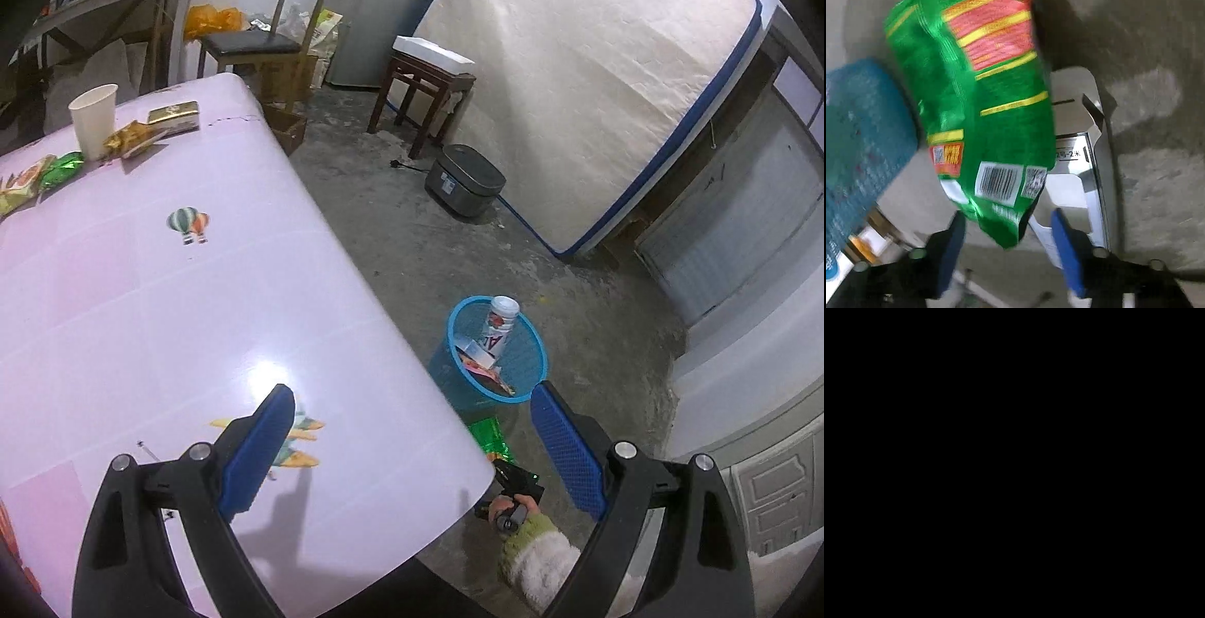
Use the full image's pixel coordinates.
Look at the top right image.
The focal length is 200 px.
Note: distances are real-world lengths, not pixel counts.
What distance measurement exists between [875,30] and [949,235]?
0.778 ft

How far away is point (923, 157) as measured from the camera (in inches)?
10.56

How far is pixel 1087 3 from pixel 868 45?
0.822 ft

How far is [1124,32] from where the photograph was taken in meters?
0.084

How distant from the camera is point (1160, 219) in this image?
0.459 ft

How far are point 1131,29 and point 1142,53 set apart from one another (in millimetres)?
14

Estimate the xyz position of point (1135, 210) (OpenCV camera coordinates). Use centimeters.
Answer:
(10.6, 4.8, 15.0)

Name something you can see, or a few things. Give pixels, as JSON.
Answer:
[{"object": "flattened white carton", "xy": [1074, 145]}, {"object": "green snack bag", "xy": [982, 106]}]

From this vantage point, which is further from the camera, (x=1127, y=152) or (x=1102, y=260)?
(x=1127, y=152)

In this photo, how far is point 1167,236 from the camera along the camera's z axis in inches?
5.68

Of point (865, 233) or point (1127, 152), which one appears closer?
point (1127, 152)

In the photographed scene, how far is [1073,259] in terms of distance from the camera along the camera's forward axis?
0.078 meters

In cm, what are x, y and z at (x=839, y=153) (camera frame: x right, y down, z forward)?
(-15.8, -0.3, 13.0)

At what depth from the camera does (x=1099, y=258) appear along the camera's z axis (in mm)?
73

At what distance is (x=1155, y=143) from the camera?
0.111 metres

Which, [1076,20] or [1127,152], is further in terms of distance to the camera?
[1127,152]

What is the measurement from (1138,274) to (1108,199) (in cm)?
8.6

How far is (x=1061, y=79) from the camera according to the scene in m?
0.115
